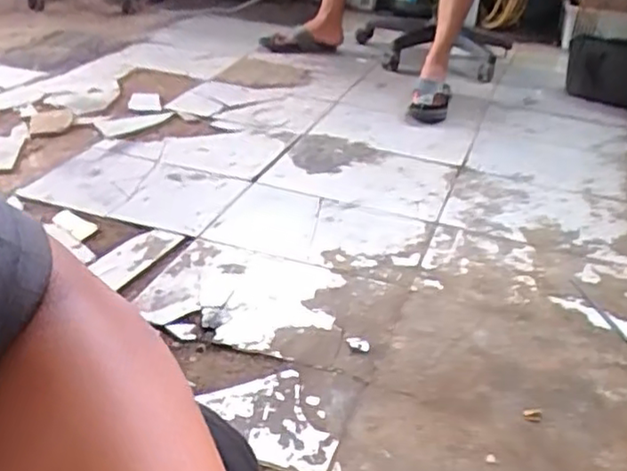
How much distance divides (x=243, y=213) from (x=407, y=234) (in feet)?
0.987

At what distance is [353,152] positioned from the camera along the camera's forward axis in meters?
1.447

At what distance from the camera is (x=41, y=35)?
1814 millimetres

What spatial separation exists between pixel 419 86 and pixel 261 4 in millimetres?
813

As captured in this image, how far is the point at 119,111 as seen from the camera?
1488 millimetres

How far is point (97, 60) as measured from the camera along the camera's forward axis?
5.474 ft

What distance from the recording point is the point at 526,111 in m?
1.583

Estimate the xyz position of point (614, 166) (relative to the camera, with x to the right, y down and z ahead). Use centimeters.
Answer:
(63.7, -14.4, 139.1)

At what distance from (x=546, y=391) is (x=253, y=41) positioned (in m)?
1.283

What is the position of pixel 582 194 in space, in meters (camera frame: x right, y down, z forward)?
(0.548, -0.083, 1.340)

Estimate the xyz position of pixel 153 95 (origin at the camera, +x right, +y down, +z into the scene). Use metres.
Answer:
(-0.357, -0.312, 1.566)

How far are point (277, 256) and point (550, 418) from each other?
0.511 metres

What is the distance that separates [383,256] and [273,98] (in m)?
0.643

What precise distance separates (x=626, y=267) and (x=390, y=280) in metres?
0.410

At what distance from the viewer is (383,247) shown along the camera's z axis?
118.0 cm

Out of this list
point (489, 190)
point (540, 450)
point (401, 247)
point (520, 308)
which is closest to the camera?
point (540, 450)

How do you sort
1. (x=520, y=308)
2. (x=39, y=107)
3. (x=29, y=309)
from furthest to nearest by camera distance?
(x=39, y=107) → (x=520, y=308) → (x=29, y=309)

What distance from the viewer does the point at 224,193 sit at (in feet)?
4.150

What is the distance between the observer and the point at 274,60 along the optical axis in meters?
1.755

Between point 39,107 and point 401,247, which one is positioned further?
point 39,107

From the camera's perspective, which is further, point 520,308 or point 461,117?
point 461,117

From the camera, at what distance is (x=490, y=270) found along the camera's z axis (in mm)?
1133

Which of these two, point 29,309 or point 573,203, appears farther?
point 573,203
